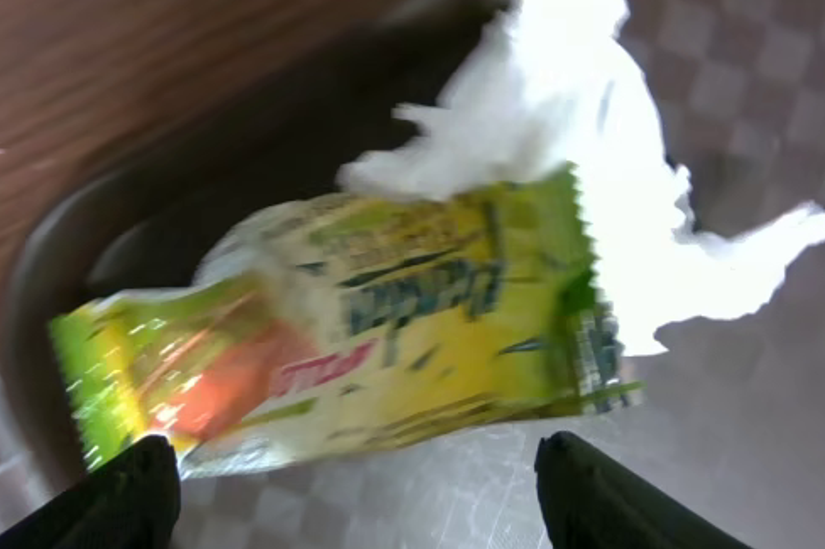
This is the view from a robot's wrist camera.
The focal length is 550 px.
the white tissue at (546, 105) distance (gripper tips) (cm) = 7.4
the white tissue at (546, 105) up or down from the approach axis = up
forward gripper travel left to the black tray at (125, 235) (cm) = 5.9
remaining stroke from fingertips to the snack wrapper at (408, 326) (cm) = 1.4
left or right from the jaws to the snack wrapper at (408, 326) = right
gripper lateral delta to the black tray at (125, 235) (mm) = left: 58
